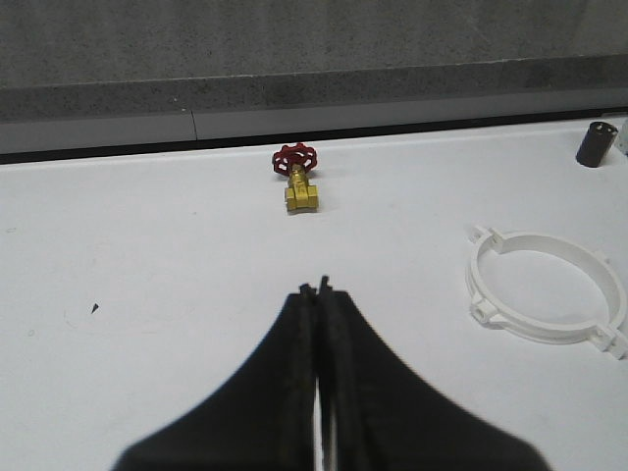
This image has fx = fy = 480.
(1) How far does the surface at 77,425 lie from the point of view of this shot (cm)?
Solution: Approx. 35 cm
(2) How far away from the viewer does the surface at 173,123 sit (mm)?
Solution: Approx. 580 mm
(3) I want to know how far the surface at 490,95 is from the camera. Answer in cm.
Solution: Approx. 62 cm
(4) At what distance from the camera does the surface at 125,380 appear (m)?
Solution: Approx. 0.38 m
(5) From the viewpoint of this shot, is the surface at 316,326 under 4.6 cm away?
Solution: No
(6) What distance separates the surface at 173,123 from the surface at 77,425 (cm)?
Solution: Approx. 35 cm
